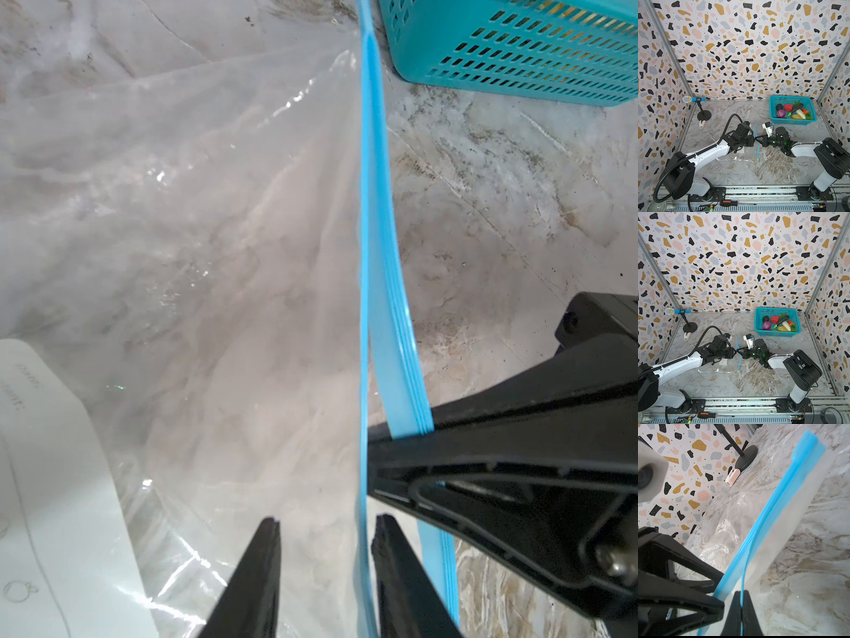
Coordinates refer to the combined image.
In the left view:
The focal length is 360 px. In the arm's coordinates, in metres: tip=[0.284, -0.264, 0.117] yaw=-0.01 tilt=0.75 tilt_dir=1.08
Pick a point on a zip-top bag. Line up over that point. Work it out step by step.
Zip-top bag: pixel (154, 221)
Where the gripper would land: (242, 477)
Error right in the image ≈ -0.051 m
Error up in the image ≈ 0.124 m
Image right, in the arm's axes = (cos(yaw), sin(yaw)) = (cos(-0.01), sin(-0.01)) = (1.000, -0.010)
Image up, in the arm's axes = (-sin(yaw), cos(yaw)) = (0.010, 1.000)
Move = error right × image right + error up × image up = -0.051 × (1.000, -0.010) + 0.124 × (0.010, 1.000) = (-0.050, 0.125) m
Goal = tip + move = (0.284, -0.264) + (-0.050, 0.125) = (0.234, -0.139) m
Length of the move = √((-0.050)² + 0.125²) = 0.135 m
Already lined up (within 0.02 m)? 0.135 ≥ 0.02, so no
